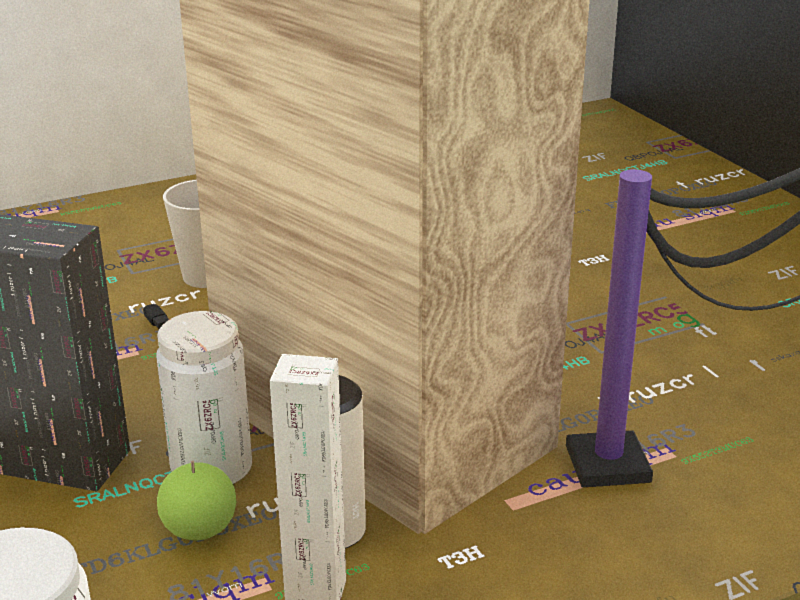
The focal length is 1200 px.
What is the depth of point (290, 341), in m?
0.98
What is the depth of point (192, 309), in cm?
126.1
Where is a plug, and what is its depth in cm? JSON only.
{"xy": [155, 315], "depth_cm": 122.6}
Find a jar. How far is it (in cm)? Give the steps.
Location: (204, 392)
Edges: (196, 311), (208, 463)
Size in the image = √((208 - 196)² + (463 - 311)²) = 152 px
Real size ≈ 12.3 cm
Depth = focal length × real size / size in the image = 1200 × 12.3 / 152 = 97.1 cm
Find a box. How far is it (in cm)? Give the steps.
Location: (309, 476)
Edges: (276, 478), (341, 475)
Size in the image = √((341 - 276)² + (478 - 475)²) = 65 px
Real size ≈ 4.5 cm
Depth = focal length × real size / size in the image = 1200 × 4.5 / 65 = 83.1 cm
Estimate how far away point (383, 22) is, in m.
0.77
